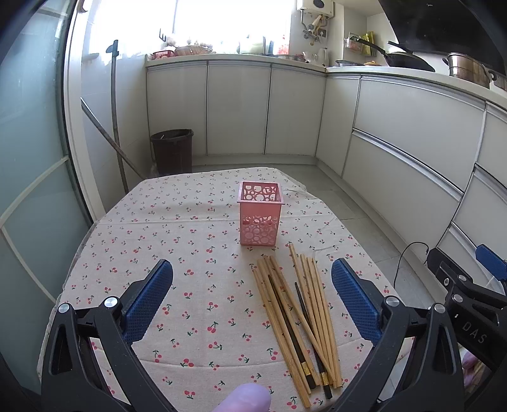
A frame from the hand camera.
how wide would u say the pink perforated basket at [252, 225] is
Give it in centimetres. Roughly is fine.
~7 centimetres
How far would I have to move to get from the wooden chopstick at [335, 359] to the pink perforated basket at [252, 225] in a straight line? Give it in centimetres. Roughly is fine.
~26 centimetres
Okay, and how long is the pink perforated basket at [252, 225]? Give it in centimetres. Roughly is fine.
~12 centimetres
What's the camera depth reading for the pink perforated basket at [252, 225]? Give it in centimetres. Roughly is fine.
~34 centimetres
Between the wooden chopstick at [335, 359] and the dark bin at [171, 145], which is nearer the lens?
The wooden chopstick
